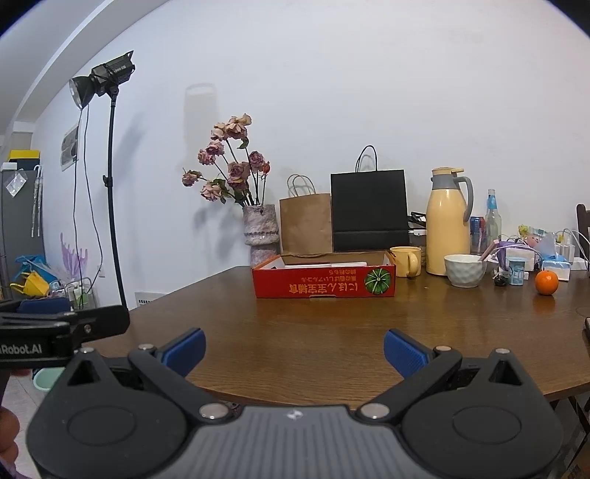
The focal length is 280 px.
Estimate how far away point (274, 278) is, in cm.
62.3
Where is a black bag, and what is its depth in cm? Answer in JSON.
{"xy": [369, 205], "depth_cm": 85.6}
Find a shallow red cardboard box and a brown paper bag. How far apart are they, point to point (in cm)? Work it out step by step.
Shallow red cardboard box: pixel (373, 280), depth ≈ 57.5 cm
Brown paper bag: pixel (306, 215), depth ≈ 97.8 cm
Offset across the image ≈ 24.9 cm
Depth offset = 97.8 - 57.5 = 40.3 cm
Straight-line distance = sqrt(offset across the image^2 + depth offset^2) = sqrt(24.9^2 + 40.3^2) = 47.4 cm
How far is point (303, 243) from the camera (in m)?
0.985
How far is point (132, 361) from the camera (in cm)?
7.3
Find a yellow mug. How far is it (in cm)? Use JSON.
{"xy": [408, 265], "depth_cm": 71.9}
